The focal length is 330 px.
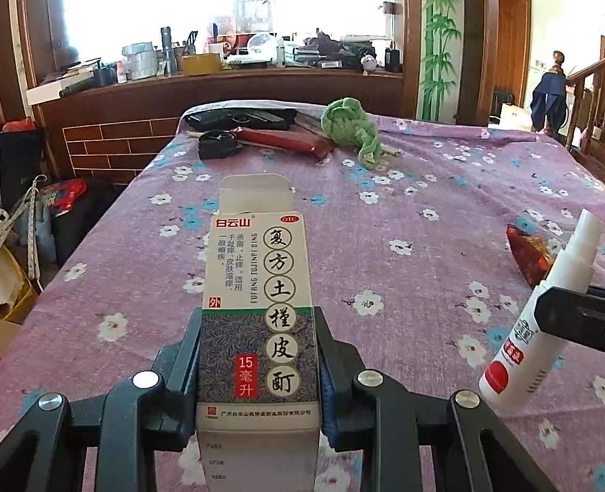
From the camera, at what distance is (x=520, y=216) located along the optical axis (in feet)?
1.08

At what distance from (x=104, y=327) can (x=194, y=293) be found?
0.07 metres

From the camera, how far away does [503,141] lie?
1.907ft

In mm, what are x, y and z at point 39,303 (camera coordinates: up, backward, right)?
(-51, -203, -216)

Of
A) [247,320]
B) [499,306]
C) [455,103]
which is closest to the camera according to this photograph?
[247,320]

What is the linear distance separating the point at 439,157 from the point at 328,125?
18.7cm

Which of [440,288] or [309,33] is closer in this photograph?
[440,288]

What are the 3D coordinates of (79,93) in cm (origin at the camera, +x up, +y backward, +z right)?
(46.3, -73.9, -66.1)

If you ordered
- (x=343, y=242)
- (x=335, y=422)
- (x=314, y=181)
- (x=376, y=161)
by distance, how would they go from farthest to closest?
(x=376, y=161) > (x=314, y=181) > (x=343, y=242) > (x=335, y=422)

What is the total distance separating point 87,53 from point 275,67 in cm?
76.4

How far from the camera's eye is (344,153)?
1.548 feet

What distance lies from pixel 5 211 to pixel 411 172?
1110mm

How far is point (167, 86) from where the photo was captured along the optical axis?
737mm

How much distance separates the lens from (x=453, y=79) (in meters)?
0.88

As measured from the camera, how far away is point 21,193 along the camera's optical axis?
2.572 ft

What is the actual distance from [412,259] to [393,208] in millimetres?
88

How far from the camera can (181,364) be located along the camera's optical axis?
0.271 feet

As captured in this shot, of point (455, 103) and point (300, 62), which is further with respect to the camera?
point (455, 103)

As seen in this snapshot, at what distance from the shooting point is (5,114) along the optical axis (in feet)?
2.65

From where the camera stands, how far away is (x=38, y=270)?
570 millimetres

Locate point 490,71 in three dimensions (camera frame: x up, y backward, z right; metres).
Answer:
(0.485, -0.733, 0.565)

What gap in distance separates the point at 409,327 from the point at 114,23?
1.23 metres

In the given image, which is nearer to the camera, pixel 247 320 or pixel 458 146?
pixel 247 320
